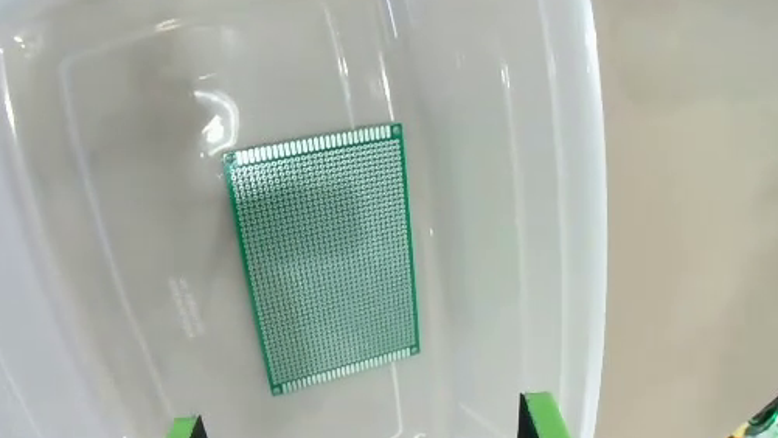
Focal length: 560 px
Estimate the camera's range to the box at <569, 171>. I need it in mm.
174 mm
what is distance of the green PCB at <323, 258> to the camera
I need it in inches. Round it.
10 in
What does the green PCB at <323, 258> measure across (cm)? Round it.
8 cm
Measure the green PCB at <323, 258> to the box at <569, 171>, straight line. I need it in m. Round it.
0.12 m
